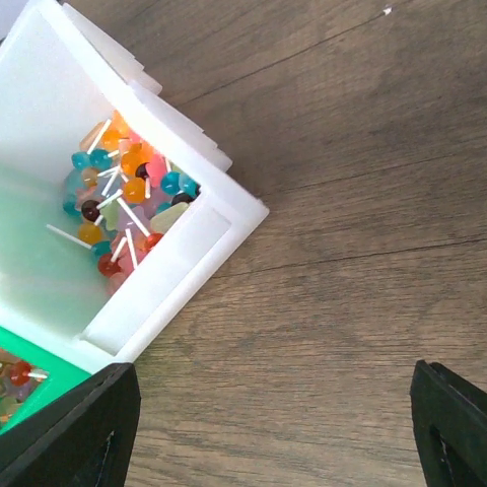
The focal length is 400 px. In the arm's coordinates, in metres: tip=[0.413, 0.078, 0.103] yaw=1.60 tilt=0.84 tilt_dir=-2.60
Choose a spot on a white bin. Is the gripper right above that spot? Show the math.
White bin: pixel (57, 78)
Where the gripper would land: (371, 371)
Error right in the image ≈ -0.170 m
Error up in the image ≈ 0.172 m
Image right, in the arm's axes = (cos(yaw), sin(yaw)) = (cos(1.60), sin(1.60)) = (-0.029, 1.000)
Image up, in the arm's axes = (-sin(yaw), cos(yaw)) = (-1.000, -0.029)
Move = error right · image right + error up · image up = -0.170 · (-0.029, 1.000) + 0.172 · (-1.000, -0.029) = (-0.167, -0.175) m
New position = tip + move = (0.413, 0.078) + (-0.167, -0.175) = (0.246, -0.097) m
Distance to move = √((-0.167)² + (-0.175)²) = 0.242 m
Lined up (within 0.02 m)? 0.242 ≥ 0.02, so no
